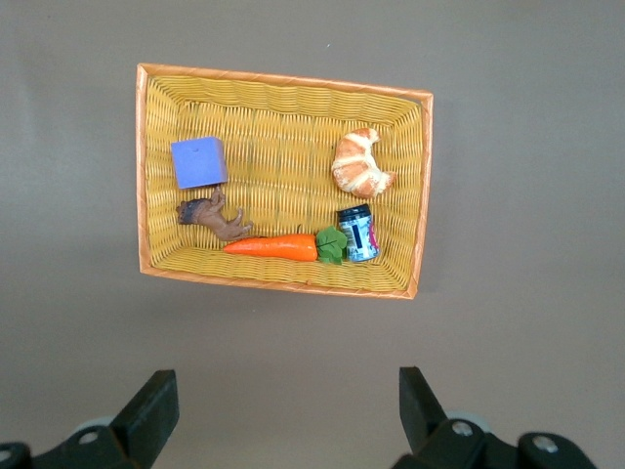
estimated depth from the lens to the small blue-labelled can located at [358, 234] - 53.5 cm.
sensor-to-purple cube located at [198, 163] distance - 49.7 cm.
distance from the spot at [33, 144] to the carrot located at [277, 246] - 39.1 cm.
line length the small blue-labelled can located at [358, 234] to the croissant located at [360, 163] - 9.8 cm.
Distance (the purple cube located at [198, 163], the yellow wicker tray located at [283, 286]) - 20.1 cm.
